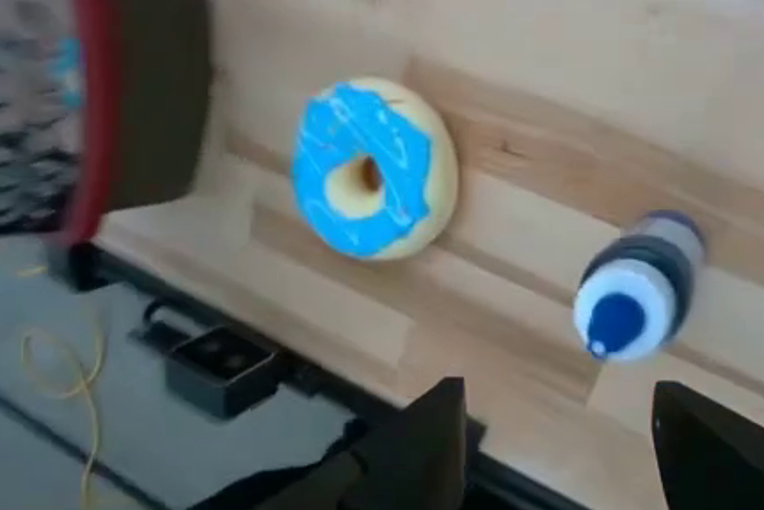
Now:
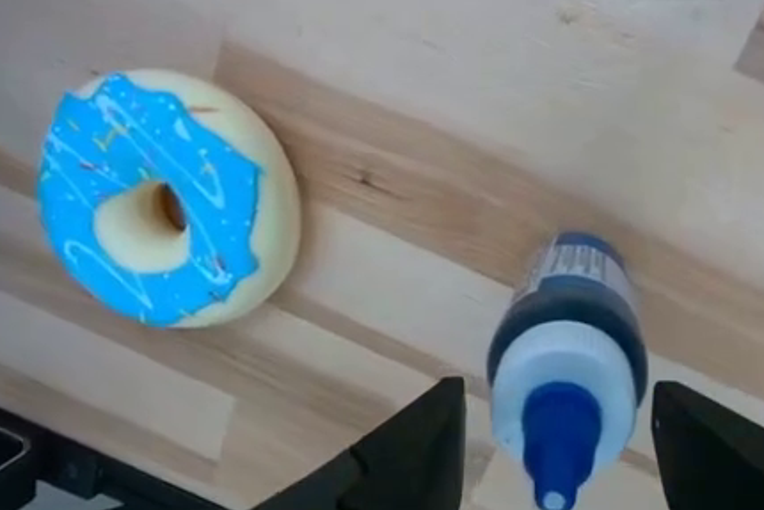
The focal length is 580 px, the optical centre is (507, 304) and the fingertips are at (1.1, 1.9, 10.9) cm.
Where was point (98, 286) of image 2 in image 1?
[325, 231]
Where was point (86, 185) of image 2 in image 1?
[320, 160]
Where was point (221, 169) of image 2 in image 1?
[405, 142]
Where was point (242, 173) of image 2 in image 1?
[419, 144]
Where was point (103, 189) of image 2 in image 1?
[331, 161]
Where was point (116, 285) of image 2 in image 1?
[336, 229]
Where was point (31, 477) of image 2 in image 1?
[275, 376]
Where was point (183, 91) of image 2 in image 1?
[383, 90]
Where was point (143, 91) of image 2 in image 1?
[358, 92]
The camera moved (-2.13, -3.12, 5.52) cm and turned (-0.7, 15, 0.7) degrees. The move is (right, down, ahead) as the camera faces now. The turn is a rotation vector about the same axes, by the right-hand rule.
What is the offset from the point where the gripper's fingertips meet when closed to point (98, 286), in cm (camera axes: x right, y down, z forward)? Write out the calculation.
Match in image 1: (325, 231)
Lens distortion: small
Without the rotation = (325, 231) rotated by (0.7, -15, -0.7) degrees = (137, 217)
Parallax in y = 217 - 286 = -69 px
Pixels from centre = 217 - 304 = -87 px
Depth = (focal length × move down - pixels from centre × move ahead) / parallax = (580 × (-3.12) - (-87) × 5.52) / (-69) = (-1809.6 - (-480.24)) / (-69) = -1329.36 / (-69) = 19.3 cm
Right of the camera ≈ -13.8 cm
Down from the camera ≈ -0.6 cm
Offset = (right, down, depth) - fingertips = (-13.8, -0.6, 19.3) - (1.1, 1.9, 10.9) = (-14.9, -2.5, 8.4) cm
Would closing now pinch that exact spot? no
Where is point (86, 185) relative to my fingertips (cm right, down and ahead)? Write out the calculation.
Match in image 1: (320, 160)
Lens distortion: small
Without the rotation = (320, 160) rotated by (0.7, -15, -0.7) degrees = (129, 136)
Parallax in y = 136 - 185 = -49 px
Pixels from centre = 136 - 304 = -168 px
Depth = (focal length × move down - pixels from centre × move ahead) / parallax = (580 × (-3.12) - (-168) × 5.52) / (-49) = (-1809.6 - (-927.36)) / (-49) = -882.24 / (-49) = 18.0 cm
Right of the camera = (x - centre x) × depth / focal length = (86 - 507) × 18.0 / 580 = -13.1 cm
Down from the camera = (y - centre y) × depth / focal length = (185 - 304) × 18.0 / 580 = -3.7 cm
Offset = (right, down, depth) - fingertips = (-13.1, -3.7, 18.0) - (1.1, 1.9, 10.9) = (-14.2, -5.6, 7.1) cm
Would closing now pinch that exact spot? no
